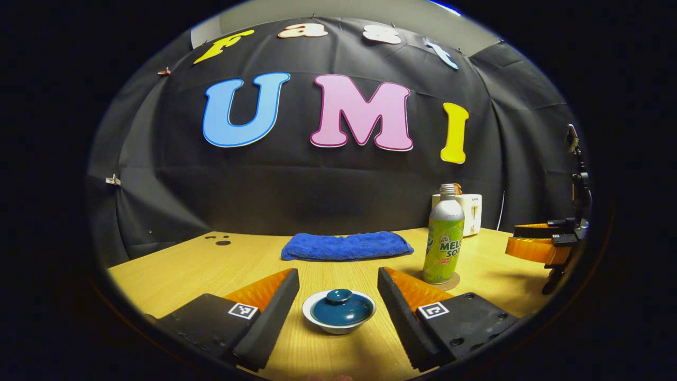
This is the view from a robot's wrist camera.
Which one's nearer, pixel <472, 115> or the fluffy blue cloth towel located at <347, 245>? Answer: Going with the fluffy blue cloth towel located at <347, 245>.
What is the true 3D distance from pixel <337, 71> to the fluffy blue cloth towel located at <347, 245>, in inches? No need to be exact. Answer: roughly 28 in
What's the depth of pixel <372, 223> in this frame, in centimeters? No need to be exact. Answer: 63 cm or so.
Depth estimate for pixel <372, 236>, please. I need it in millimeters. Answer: Close to 523 mm.
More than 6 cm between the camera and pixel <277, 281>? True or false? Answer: true
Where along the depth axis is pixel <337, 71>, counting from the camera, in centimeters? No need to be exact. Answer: Around 51 cm.
